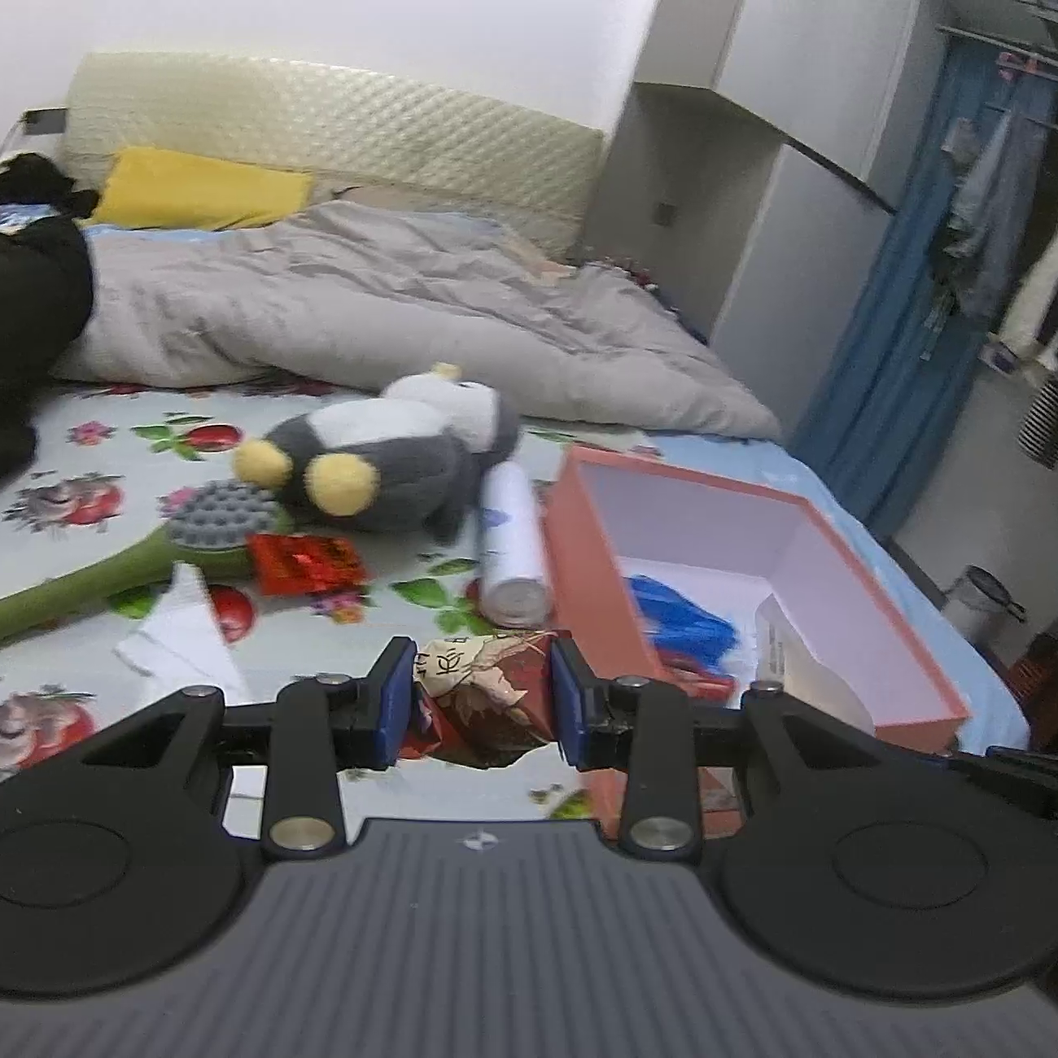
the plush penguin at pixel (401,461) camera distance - 19.7in
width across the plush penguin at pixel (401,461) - 5.2in
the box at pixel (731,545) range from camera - 26.0in
